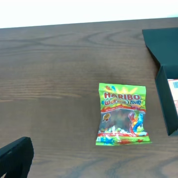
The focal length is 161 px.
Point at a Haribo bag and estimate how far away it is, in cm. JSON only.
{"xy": [124, 120], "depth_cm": 42.6}
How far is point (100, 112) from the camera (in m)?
0.47
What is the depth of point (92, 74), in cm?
53.8
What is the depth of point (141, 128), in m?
0.42
